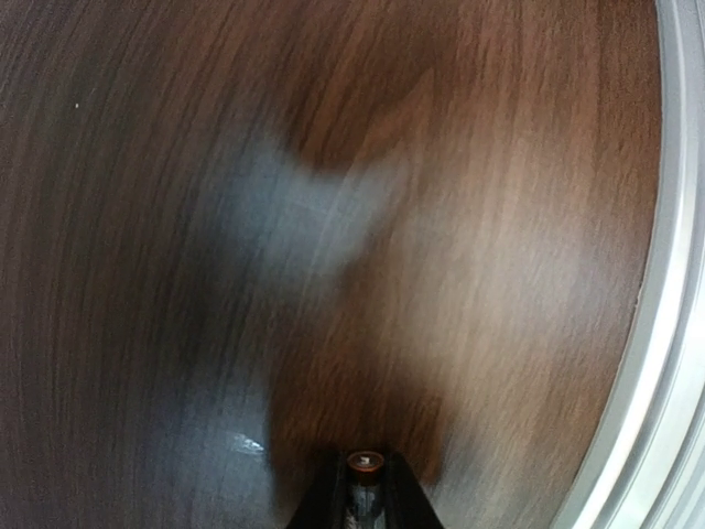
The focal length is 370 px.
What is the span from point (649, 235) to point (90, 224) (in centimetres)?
17.4

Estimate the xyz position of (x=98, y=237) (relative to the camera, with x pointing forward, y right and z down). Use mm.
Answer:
(92, -80, -11)

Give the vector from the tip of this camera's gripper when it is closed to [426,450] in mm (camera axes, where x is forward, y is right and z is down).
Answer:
(1, 17, -4)

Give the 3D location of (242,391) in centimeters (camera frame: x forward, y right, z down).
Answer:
(9.4, -3.2, 3.1)

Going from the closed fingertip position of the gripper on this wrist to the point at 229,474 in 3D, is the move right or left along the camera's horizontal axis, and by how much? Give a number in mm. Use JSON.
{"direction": "left", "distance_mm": 40}

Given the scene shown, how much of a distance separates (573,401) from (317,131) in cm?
10.6

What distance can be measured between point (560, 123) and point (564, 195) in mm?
22

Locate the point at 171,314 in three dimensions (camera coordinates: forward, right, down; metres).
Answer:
(0.093, -0.053, 0.011)

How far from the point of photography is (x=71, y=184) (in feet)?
0.300

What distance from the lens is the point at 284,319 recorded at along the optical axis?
9.3 centimetres

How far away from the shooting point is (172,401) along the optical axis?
9.3cm

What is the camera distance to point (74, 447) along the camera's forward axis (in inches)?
3.69

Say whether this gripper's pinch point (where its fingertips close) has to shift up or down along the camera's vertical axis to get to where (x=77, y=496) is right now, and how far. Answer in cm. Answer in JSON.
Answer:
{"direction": "down", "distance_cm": 3.1}

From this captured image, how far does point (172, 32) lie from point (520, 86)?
10.9cm

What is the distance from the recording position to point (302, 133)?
9.2 centimetres

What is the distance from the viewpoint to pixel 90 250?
9.2cm

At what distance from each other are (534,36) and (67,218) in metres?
0.159

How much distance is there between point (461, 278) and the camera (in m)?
0.093

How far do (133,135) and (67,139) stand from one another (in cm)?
3.0

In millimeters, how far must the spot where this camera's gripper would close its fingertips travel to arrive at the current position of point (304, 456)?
17

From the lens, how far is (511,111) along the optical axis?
0.303ft

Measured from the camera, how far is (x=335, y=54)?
92mm
